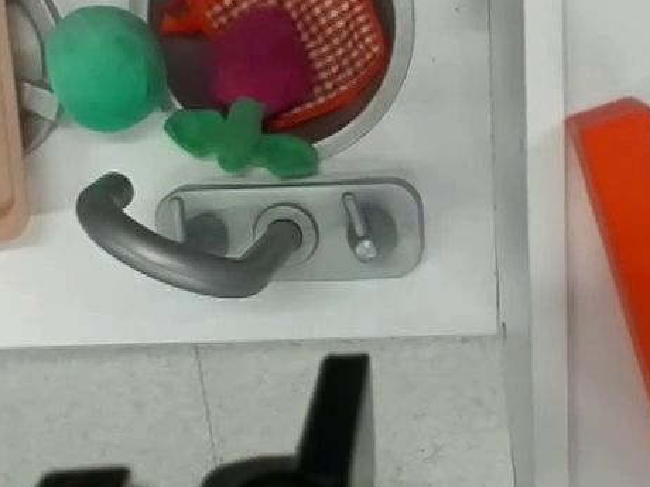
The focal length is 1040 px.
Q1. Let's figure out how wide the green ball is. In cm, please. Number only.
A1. 5.9

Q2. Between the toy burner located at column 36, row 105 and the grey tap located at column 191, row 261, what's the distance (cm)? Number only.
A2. 18.8

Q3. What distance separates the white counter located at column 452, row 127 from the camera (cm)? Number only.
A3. 60.7

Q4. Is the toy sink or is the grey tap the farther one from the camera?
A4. toy sink

